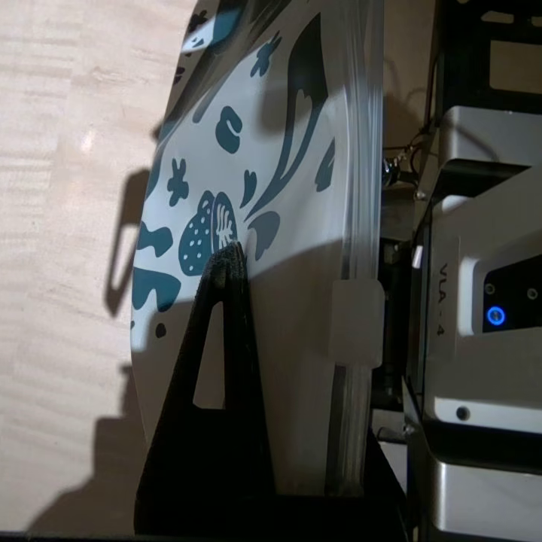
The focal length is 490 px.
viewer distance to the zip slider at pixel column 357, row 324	6.9 cm
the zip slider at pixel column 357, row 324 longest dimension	1.3 cm
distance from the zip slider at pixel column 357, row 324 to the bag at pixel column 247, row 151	6.6 cm
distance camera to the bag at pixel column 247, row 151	12.1 cm
